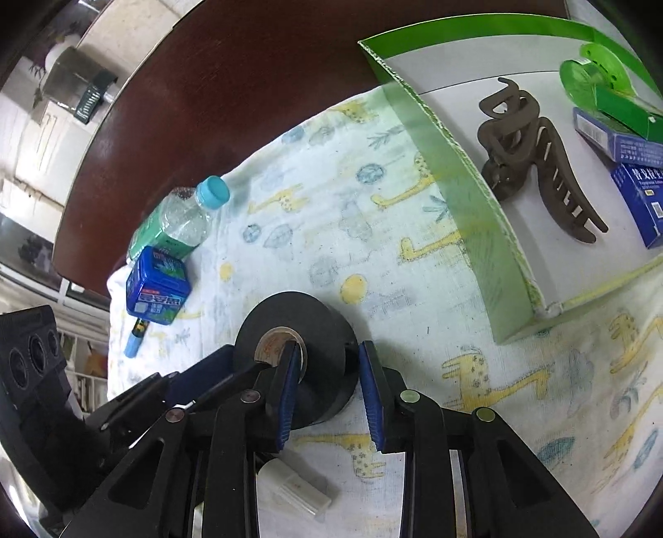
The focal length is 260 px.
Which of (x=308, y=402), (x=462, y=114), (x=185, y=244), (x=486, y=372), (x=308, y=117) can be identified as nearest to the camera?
(x=486, y=372)

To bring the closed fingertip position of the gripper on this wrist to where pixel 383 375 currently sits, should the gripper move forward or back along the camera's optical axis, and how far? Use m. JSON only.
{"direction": "back", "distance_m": 0.039}

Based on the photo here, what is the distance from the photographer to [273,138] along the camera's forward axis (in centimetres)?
19.8

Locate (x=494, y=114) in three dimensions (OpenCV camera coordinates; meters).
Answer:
(0.086, -0.088, 0.090)

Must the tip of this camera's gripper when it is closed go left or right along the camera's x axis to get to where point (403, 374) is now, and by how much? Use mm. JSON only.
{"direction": "right", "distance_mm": 33}

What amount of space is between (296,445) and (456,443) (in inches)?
3.59

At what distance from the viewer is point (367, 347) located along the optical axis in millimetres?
108

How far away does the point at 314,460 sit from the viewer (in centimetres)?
11.3

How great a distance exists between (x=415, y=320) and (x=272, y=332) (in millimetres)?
73

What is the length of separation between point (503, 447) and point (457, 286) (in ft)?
0.253

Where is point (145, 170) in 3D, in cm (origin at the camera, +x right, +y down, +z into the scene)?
(-18.5, -11.3, 18.9)

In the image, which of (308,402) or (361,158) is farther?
(361,158)

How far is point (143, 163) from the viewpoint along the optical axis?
0.181 m

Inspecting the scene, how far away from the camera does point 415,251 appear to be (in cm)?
12.7

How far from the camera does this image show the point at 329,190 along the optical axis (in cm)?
17.1

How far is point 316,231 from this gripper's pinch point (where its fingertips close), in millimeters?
79

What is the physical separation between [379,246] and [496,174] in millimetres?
75

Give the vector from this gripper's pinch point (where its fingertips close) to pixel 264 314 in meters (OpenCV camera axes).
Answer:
(-0.037, -0.019, 0.008)

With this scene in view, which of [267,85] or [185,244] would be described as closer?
[267,85]

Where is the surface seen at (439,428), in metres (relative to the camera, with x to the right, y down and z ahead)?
(0.032, 0.043, 0.061)

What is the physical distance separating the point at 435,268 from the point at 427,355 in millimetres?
43

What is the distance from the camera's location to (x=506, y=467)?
46 millimetres

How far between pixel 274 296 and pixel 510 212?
0.444 feet

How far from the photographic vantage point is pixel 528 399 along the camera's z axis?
0.252 feet

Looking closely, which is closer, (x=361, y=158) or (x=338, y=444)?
(x=338, y=444)

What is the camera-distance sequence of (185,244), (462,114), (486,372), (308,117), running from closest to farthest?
(486,372)
(462,114)
(308,117)
(185,244)

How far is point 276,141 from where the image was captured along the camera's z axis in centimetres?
19.7
